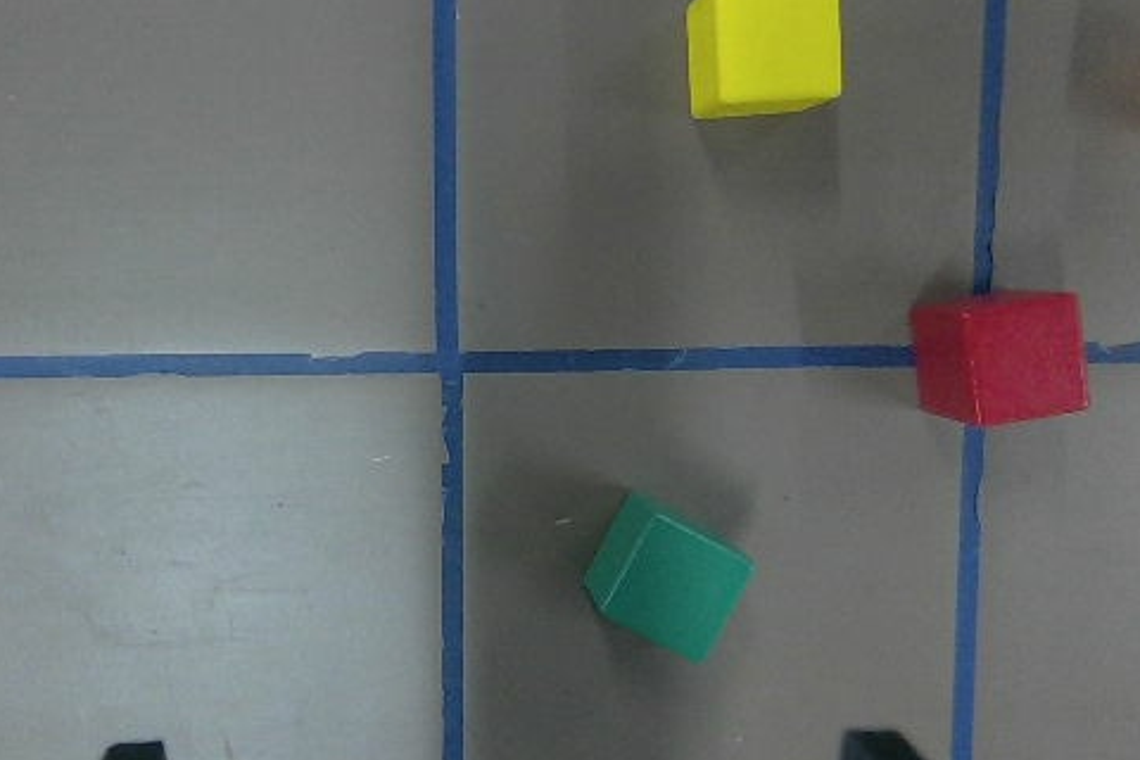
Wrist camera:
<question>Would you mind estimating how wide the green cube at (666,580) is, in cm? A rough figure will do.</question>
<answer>Something like 6 centimeters.</answer>
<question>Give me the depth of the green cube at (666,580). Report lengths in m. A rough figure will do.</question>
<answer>Its depth is about 0.46 meters.</answer>
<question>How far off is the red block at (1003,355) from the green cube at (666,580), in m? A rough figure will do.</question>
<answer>Best guess: 0.17 meters.</answer>
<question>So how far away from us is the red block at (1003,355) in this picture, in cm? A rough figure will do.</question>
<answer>Its depth is about 45 centimeters.</answer>
